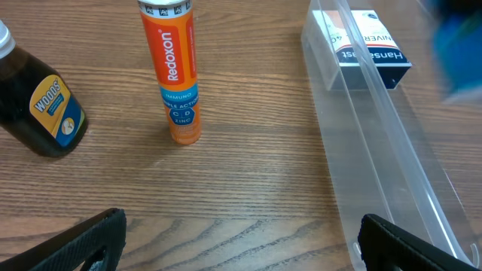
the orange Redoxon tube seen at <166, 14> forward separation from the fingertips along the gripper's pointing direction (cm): 6.3
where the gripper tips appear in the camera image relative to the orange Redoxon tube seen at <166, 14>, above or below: below
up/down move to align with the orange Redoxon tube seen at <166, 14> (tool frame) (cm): up: 7.3
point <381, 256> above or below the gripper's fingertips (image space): below
